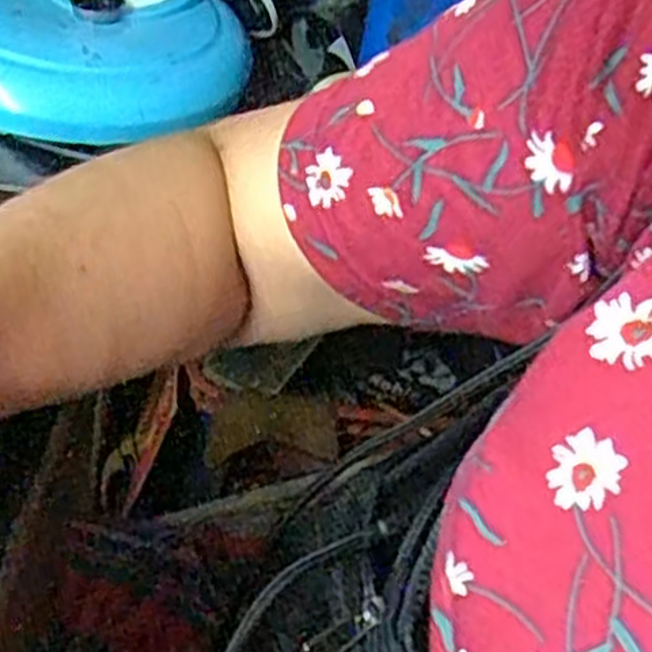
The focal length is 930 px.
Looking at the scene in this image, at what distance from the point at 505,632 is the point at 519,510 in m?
0.029

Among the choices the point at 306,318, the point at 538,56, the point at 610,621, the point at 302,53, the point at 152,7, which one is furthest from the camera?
the point at 302,53

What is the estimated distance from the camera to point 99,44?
65.4 centimetres

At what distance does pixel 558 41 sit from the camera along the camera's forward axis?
0.245 metres

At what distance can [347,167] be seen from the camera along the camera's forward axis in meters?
0.296

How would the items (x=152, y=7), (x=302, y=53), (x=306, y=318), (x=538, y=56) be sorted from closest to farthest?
(x=538, y=56) < (x=306, y=318) < (x=152, y=7) < (x=302, y=53)

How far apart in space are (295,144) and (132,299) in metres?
0.075

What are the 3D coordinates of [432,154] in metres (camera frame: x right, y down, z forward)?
(0.030, -0.050, 0.274)

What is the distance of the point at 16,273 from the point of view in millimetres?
262

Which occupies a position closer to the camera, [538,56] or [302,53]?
[538,56]

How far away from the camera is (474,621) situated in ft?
0.793

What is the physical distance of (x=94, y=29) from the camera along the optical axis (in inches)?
26.34

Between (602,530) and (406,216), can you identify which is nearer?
(602,530)

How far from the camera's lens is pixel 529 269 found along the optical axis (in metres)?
0.287

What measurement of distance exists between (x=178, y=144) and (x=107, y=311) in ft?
0.291

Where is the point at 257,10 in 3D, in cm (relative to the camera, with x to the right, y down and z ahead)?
(-6.0, -27.8, 80.5)

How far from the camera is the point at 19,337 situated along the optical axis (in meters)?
0.260

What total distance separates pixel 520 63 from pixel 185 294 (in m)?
0.130

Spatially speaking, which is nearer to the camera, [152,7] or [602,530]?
[602,530]

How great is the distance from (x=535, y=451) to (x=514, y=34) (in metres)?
0.111

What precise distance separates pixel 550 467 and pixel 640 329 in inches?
1.63

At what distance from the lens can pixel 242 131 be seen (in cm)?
36.3

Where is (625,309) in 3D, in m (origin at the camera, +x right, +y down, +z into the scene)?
(0.066, -0.004, 0.217)
